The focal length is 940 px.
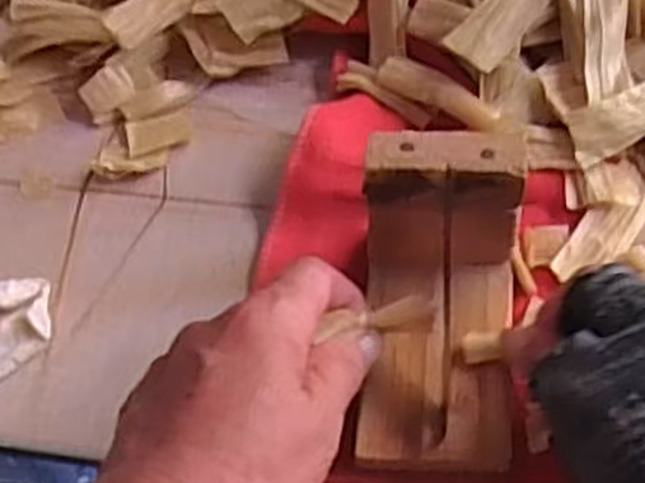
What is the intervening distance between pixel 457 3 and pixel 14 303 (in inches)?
9.45

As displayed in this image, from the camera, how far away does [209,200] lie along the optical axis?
0.442 metres

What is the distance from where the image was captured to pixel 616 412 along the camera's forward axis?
0.290 m

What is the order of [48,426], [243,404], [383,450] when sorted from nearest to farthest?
[243,404], [383,450], [48,426]

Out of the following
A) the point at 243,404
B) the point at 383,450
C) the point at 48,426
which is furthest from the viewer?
the point at 48,426

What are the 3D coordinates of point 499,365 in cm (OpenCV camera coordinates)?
(6.9, 4.9, 36.1)

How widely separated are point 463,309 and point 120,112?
0.199 meters

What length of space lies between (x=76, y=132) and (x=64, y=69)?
3.9 cm

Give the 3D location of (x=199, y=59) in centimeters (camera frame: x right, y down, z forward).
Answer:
(-5.8, -8.8, 47.0)

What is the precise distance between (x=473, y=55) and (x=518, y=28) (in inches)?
1.03

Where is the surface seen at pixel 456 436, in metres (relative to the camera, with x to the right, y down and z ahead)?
(0.050, 0.074, 0.349)

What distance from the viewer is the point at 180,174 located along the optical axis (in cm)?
45.0

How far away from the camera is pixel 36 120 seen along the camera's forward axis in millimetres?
474

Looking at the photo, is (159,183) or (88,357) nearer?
(88,357)

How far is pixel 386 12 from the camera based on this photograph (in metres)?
0.453

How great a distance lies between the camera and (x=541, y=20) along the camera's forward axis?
43.6cm

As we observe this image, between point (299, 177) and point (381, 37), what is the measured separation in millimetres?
85

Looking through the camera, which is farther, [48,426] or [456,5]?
[456,5]

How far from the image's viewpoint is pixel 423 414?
13.98 inches

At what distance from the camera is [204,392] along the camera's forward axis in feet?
0.951

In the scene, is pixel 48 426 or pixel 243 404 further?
pixel 48 426

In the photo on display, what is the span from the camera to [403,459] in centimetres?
34.9

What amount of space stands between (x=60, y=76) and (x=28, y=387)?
0.164 metres
